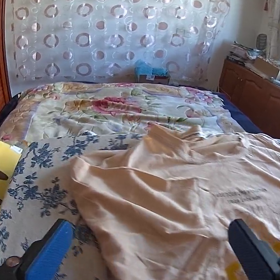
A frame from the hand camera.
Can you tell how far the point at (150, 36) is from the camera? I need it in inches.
68.8 inches.
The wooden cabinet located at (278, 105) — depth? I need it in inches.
51.6 inches.
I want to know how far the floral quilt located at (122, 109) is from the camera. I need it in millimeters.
1017 millimeters.
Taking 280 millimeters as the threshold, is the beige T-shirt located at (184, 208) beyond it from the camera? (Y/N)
N.
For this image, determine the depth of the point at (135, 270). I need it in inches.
5.4 inches.
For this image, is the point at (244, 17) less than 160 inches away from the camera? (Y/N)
Y.
